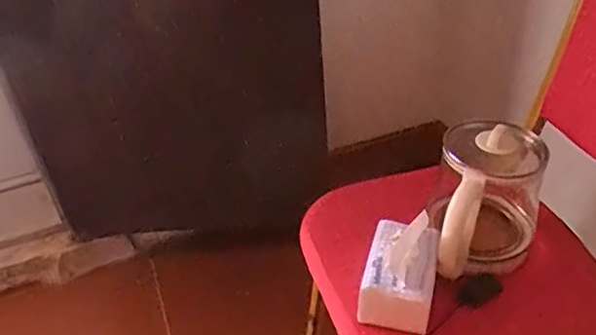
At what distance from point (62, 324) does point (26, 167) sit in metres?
0.419

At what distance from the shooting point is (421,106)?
4.984 feet

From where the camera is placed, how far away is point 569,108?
940mm

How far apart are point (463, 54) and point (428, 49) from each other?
3.46 inches

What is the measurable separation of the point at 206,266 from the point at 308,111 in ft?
1.748

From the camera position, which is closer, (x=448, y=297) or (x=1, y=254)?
(x=448, y=297)

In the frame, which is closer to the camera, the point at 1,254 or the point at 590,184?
the point at 590,184

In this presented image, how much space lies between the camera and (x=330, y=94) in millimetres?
1455

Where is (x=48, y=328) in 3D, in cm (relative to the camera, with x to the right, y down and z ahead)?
(-63.4, 40.9, 150.0)

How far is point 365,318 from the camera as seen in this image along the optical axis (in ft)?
2.514

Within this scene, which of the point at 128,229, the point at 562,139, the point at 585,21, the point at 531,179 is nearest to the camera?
the point at 531,179

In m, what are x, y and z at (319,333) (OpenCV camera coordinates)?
(0.046, 0.351, 1.248)

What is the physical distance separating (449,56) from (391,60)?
0.461 feet

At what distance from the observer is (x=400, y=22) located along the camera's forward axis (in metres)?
1.351

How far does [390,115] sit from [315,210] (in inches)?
23.77

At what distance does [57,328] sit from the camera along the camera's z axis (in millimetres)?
1510

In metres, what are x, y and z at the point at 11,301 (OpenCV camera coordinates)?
(-0.694, 0.324, 1.429)

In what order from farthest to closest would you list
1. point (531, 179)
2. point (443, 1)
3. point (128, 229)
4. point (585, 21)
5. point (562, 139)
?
point (128, 229) → point (443, 1) → point (562, 139) → point (585, 21) → point (531, 179)

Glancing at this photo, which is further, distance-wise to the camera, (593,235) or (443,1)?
(443,1)

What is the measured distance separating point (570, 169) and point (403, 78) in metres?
0.501

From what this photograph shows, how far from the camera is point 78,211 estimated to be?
55.43 inches

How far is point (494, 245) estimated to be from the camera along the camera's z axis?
2.782 ft

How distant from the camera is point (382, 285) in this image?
748 millimetres
